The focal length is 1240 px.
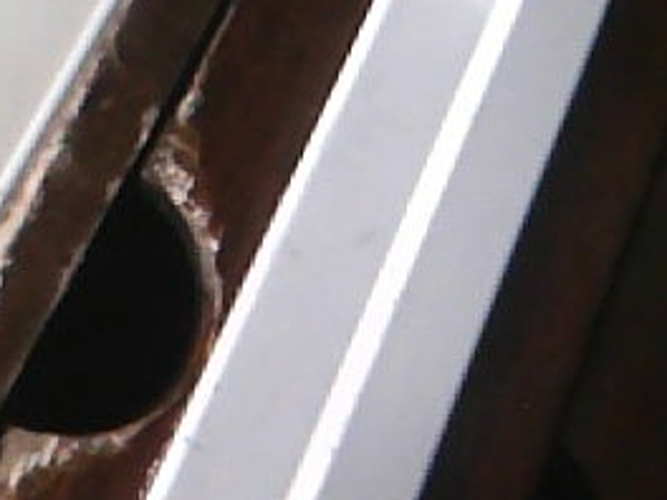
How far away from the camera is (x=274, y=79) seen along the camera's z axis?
188 millimetres

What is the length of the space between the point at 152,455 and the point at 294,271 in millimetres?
34

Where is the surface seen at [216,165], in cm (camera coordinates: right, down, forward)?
(-1.7, -1.2, 18.2)

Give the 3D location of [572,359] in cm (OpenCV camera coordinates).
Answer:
(3.7, 1.7, 19.7)

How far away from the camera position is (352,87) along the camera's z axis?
169mm

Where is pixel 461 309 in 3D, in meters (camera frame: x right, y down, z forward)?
(0.016, 0.008, 0.157)

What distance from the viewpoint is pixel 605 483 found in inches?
7.76

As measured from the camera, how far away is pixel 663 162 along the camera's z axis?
214 millimetres

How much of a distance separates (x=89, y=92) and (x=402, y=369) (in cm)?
6.1

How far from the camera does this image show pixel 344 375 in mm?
156

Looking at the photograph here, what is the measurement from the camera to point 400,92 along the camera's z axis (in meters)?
0.172

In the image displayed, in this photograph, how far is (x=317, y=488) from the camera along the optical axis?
14.6 cm

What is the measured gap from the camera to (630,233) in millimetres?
208

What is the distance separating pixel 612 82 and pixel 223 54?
6.8cm

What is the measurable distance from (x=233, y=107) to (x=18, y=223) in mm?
37

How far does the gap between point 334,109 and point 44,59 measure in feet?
0.146

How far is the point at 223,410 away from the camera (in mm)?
153

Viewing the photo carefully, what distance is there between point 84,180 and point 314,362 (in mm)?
43
